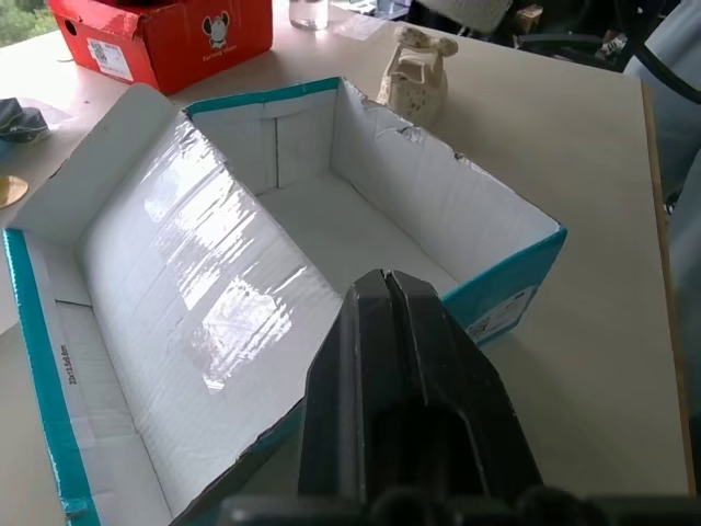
depth of point (305, 308)
Measure in centimeters. Answer in JSON. -> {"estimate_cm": 17.4}
I want to know how far point (54, 140) is from the camera. Measure in centimeters. Answer in JSON. -> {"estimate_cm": 39.6}
What is the true 3D distance from point (399, 248) to point (208, 134)? Measure in centimeters. Answer in JSON. -> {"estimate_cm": 15.3}
